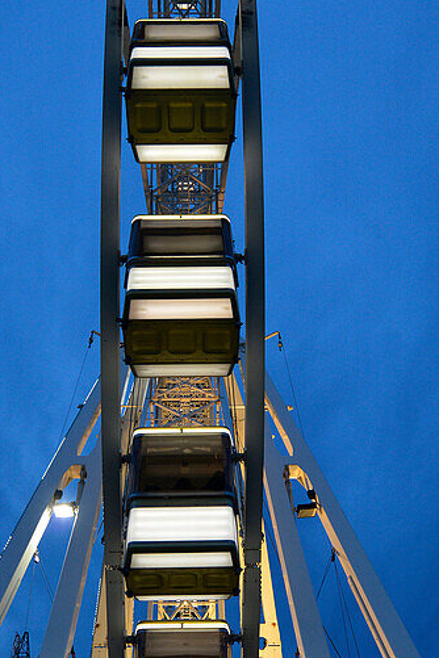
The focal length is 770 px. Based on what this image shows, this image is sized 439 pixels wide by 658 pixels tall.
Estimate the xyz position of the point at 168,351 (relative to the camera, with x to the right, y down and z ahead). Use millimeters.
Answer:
(-1073, 445, 16102)

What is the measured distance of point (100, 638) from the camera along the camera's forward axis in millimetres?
26682

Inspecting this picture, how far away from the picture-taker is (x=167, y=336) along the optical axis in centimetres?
1603

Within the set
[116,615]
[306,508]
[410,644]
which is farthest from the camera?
[306,508]

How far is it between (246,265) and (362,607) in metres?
10.7

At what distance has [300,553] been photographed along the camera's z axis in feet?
70.6

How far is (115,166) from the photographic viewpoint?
14.7 meters

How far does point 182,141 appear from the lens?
17100 mm

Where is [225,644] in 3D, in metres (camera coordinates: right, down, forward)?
(0.11, 7.57, 18.90)

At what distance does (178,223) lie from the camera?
16.9m

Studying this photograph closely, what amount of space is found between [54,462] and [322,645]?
8888 millimetres

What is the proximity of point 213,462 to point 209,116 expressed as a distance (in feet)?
25.0

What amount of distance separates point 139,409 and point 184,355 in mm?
10721

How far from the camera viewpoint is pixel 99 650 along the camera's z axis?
26629mm

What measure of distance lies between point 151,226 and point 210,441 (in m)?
4.97

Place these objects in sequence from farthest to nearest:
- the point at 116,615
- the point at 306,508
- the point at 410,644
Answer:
the point at 306,508, the point at 410,644, the point at 116,615

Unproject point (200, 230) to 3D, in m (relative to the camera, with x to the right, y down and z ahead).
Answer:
(-0.44, -2.18, 16.94)

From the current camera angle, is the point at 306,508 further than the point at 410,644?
Yes

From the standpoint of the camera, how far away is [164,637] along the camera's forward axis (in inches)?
760

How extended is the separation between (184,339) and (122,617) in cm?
565

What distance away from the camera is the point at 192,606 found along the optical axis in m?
26.8

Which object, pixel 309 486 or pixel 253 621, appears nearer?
pixel 253 621

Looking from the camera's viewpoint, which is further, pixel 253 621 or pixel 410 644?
pixel 410 644
